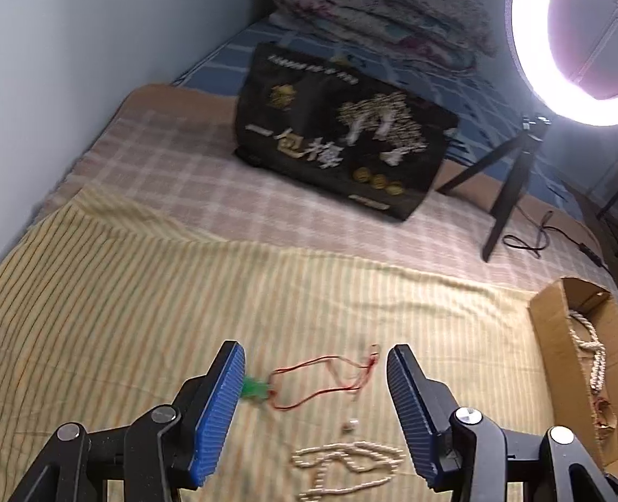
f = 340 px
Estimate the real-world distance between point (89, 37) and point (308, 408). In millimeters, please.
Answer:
Approx. 449 mm
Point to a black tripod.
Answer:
(509, 187)
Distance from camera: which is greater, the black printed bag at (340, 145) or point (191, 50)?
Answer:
Point (191, 50)
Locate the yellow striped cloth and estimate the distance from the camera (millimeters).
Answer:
(123, 314), 239 mm
